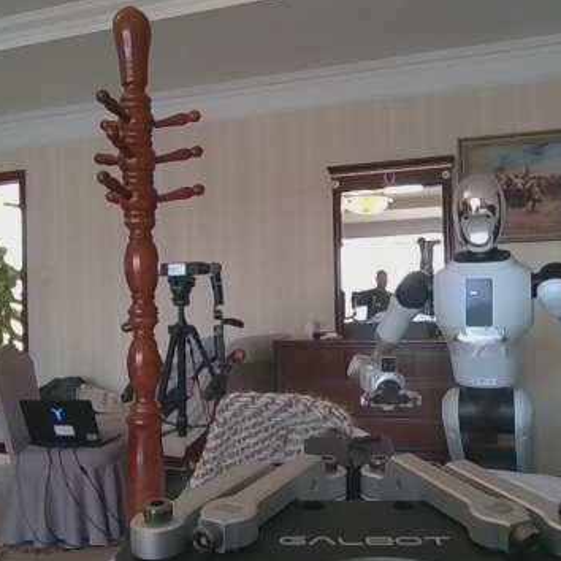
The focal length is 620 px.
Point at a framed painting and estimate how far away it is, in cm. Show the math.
Location: (553, 173)
Edges: (534, 131), (538, 239)
Size in pixels = √((538 - 534)² + (239 - 131)²) = 108 px
Actual size ≈ 59.3 cm
Distance = focal length × actual size / size in pixels = 620 × 59.3 / 108 = 340.4 cm
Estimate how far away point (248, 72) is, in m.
3.768
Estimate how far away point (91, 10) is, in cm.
310.5
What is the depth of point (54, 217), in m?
4.443
